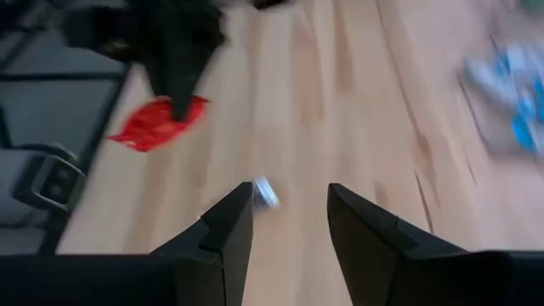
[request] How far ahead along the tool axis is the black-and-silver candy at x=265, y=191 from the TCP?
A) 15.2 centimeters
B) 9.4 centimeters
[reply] A
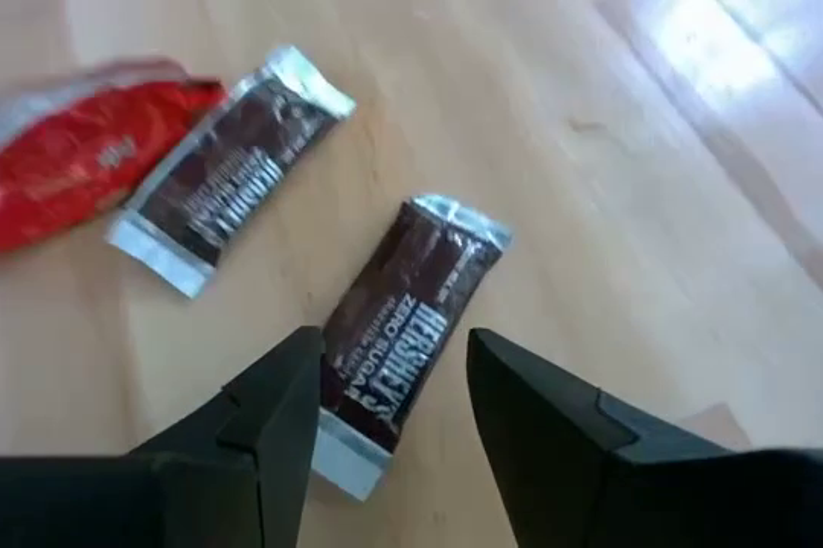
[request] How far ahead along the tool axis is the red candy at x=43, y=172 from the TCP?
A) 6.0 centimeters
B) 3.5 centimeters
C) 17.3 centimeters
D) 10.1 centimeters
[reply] B
